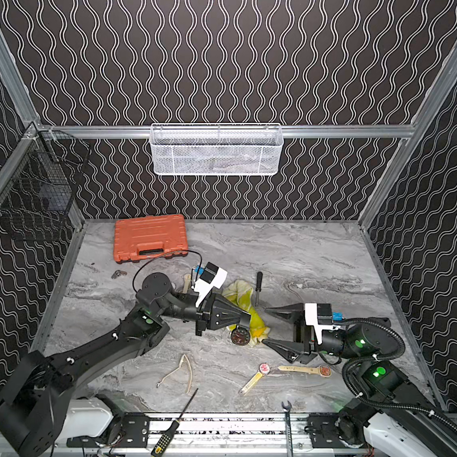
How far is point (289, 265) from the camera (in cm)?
109.9
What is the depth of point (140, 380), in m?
0.847
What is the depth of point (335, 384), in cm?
83.3
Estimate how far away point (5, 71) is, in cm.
80.4
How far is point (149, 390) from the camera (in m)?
0.832
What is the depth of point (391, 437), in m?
0.600
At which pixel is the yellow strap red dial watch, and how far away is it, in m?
(264, 369), 0.857 m
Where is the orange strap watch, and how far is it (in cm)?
(323, 371), 84.6 cm
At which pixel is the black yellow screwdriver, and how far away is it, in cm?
(162, 444), 72.2 cm
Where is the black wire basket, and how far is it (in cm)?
(34, 197), 96.0 cm
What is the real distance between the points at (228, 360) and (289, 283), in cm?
35.0
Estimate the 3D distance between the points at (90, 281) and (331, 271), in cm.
86.1
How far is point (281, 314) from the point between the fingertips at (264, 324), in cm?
5.6
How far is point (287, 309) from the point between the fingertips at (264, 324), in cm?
5.8
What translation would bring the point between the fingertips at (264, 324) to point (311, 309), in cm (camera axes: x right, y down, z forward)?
7.0, -4.7, -7.9
